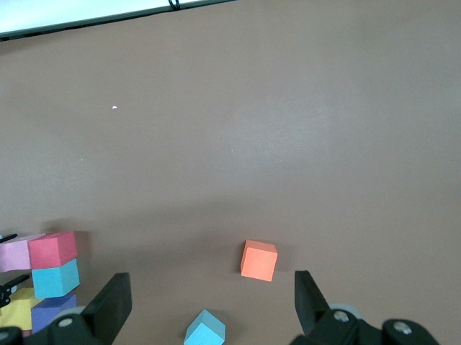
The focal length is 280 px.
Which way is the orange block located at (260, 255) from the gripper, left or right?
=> right
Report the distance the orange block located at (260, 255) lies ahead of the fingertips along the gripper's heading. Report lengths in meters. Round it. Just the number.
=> 0.37
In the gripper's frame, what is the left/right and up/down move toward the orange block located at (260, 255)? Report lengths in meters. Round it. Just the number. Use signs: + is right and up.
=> 0.07, -0.15
